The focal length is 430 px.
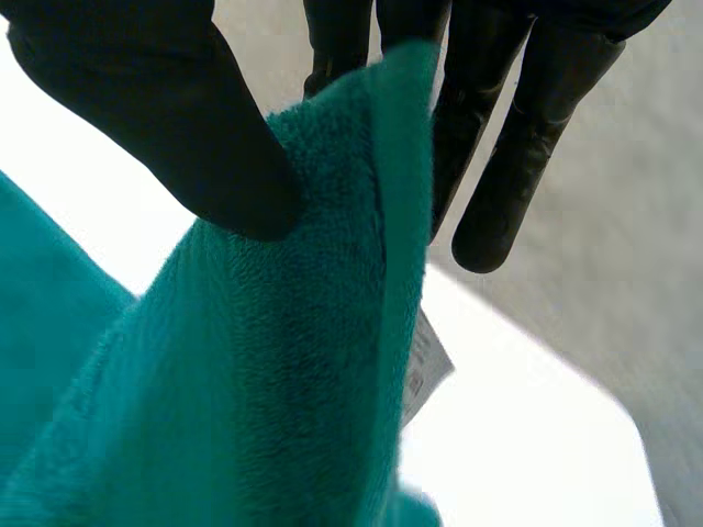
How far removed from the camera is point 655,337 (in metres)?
0.546

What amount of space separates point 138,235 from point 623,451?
1.759 ft

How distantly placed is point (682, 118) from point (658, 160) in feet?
0.159

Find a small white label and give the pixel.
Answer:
(431, 368)

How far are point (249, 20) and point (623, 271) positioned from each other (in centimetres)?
61.9

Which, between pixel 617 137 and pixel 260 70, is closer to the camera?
pixel 617 137

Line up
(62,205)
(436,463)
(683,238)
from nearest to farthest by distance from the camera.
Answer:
(436,463), (62,205), (683,238)

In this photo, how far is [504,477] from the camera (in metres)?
0.324

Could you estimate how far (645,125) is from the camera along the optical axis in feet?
1.596

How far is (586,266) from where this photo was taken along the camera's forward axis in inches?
21.87

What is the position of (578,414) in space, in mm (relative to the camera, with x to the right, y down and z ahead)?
(245, 164, 456)

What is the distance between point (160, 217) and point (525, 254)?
0.454 metres

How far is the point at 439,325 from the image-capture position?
0.463 m

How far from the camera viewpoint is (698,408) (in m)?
0.549

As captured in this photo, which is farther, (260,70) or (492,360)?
(260,70)

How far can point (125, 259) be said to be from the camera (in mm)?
387

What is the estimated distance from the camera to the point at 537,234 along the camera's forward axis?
56.9cm

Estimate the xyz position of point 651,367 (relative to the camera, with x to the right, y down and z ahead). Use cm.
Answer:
(39.6, 14.0, 55.7)
